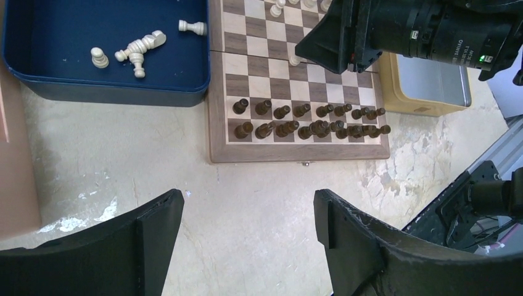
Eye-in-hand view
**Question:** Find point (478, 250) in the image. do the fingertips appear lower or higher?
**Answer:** Higher.

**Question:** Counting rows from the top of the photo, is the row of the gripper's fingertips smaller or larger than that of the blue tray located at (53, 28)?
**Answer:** Larger.

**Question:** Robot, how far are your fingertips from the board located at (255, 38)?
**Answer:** 281 mm.

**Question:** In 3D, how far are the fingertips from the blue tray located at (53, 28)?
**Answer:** 319 mm.

